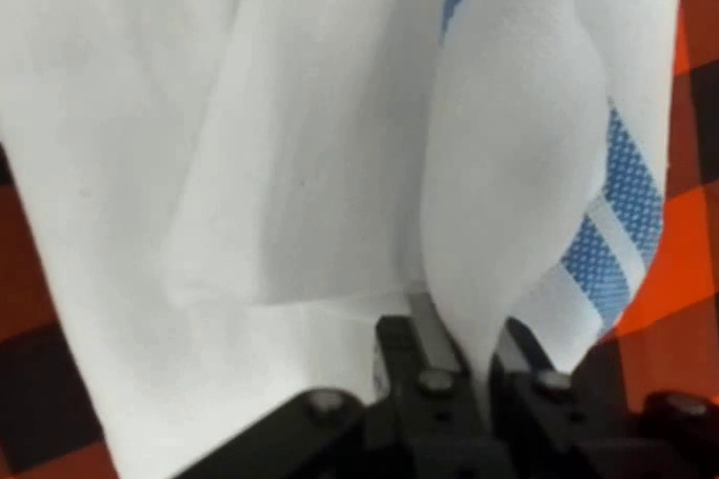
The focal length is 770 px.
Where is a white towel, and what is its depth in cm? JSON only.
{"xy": [327, 75], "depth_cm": 18.3}
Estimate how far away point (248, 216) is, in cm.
20.3
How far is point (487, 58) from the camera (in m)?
0.15
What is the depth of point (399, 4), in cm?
17.1
